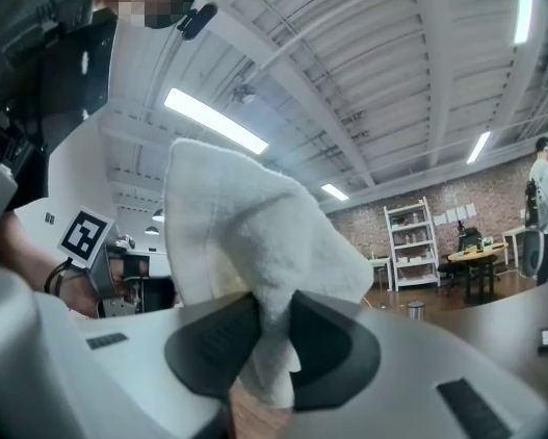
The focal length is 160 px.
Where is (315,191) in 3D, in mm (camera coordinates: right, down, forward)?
(1379, -908, 5063)

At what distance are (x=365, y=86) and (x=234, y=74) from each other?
166.9 centimetres

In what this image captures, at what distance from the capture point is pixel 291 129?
7.648 feet

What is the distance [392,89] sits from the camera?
1451 millimetres

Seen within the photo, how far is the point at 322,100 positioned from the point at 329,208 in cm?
403.7

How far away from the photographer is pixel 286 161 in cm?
325.6

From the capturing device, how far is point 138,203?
467.0 centimetres

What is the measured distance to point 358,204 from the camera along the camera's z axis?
4568mm

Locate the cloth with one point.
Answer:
[252, 247]

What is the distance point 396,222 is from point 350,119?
2.845 metres

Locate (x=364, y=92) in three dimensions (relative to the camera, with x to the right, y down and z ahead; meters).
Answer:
(1.223, -1.701, 1.567)

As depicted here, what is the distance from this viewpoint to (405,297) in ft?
8.478

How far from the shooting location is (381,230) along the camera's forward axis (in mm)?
4038

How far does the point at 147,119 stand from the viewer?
1.710 meters

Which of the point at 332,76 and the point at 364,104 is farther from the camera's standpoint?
the point at 364,104

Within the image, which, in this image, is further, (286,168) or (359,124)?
(286,168)

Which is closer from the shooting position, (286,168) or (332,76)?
(332,76)

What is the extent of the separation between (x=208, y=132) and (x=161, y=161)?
1494 millimetres
